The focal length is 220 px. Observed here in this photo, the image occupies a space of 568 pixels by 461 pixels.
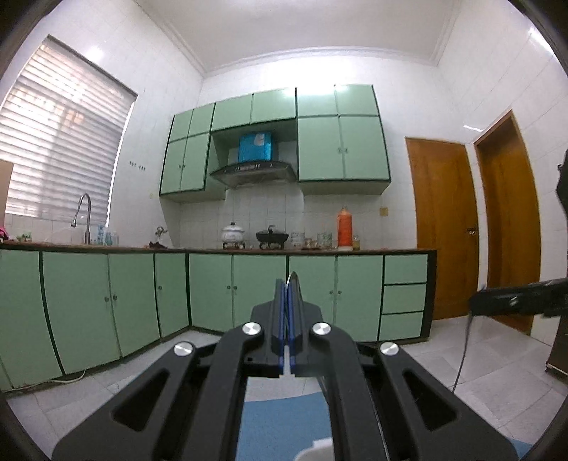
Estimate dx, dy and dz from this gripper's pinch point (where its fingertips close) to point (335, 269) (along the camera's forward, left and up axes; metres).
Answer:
(1.461, -0.371, -0.236)

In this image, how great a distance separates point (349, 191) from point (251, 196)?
41.58 inches

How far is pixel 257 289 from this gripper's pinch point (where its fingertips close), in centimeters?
165.5

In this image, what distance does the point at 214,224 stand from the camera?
8.055 feet

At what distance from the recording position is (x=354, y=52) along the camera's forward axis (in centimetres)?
223.1

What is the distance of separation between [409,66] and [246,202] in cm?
306.3

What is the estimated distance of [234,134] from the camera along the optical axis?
2126 millimetres

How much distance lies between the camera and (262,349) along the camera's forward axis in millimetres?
72

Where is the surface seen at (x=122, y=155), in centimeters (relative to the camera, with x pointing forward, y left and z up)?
(157.6, 157.5, 74.9)

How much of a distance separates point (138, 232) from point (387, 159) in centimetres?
243.6

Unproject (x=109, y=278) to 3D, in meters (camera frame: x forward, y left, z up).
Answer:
(0.997, 1.086, -0.278)

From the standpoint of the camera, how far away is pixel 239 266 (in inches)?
69.25

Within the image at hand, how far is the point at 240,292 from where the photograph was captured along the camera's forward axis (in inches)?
68.70

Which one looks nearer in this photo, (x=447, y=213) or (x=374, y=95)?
(x=374, y=95)

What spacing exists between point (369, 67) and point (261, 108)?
5.737ft

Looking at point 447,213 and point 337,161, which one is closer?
point 337,161

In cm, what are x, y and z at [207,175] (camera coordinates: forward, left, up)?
(205.3, 79.0, 58.6)

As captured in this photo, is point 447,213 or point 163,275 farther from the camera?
point 447,213

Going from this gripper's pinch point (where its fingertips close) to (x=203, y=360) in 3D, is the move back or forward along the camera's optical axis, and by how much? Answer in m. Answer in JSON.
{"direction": "back", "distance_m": 0.068}

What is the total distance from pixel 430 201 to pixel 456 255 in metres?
0.678

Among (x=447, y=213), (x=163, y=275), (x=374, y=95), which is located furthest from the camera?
(x=447, y=213)

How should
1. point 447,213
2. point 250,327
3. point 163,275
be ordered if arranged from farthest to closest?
1. point 447,213
2. point 163,275
3. point 250,327

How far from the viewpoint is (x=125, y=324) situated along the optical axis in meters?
1.073

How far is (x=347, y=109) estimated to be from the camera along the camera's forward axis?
1.751m

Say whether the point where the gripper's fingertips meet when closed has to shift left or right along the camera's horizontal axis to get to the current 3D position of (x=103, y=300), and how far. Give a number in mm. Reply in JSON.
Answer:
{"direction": "left", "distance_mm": 1102}

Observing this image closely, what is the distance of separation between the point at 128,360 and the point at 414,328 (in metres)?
2.155

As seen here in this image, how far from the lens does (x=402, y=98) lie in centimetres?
209.0
